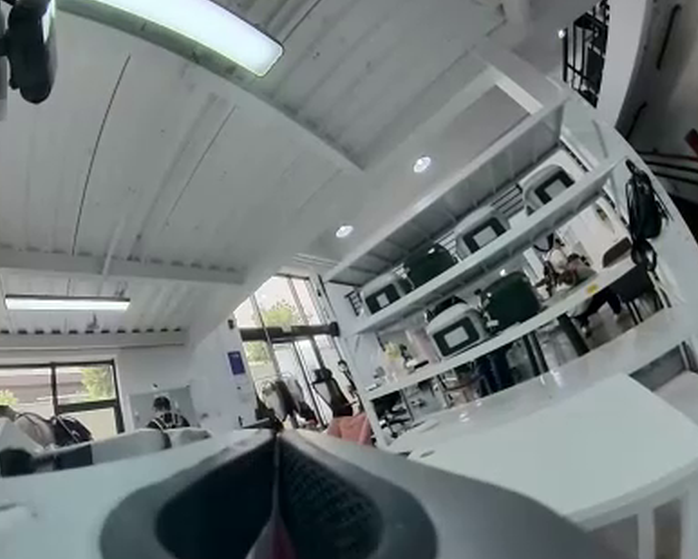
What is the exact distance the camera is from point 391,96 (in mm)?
2131

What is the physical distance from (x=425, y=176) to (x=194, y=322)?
5.960 m

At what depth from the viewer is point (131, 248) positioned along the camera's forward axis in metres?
2.050

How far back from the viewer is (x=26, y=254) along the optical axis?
1.286 m

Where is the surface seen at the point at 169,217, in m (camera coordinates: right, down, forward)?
(-1.545, -0.573, 2.035)

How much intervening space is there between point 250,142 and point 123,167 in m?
0.956

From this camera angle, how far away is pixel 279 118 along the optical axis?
1620 millimetres

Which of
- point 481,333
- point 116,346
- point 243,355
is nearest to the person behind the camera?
point 481,333

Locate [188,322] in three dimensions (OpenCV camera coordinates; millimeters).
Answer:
(-2578, 704, 3901)

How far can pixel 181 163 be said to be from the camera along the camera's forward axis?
5.577 ft

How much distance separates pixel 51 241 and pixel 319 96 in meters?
2.505

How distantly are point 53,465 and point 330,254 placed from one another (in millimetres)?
7583

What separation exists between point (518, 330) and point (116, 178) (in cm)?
267.0

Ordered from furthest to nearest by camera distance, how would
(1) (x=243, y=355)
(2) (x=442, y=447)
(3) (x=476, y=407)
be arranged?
(1) (x=243, y=355) > (3) (x=476, y=407) > (2) (x=442, y=447)

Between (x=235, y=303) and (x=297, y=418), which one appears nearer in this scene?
(x=235, y=303)

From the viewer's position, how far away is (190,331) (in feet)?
12.939

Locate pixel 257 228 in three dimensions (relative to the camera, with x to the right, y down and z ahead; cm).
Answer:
(-94.6, -54.9, 275.9)

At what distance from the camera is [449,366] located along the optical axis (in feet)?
4.804

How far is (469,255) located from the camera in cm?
163.0

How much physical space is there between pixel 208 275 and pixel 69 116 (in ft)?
7.054

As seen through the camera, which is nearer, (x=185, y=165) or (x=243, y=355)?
(x=185, y=165)

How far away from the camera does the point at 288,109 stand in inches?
71.08

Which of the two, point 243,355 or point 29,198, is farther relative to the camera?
point 243,355
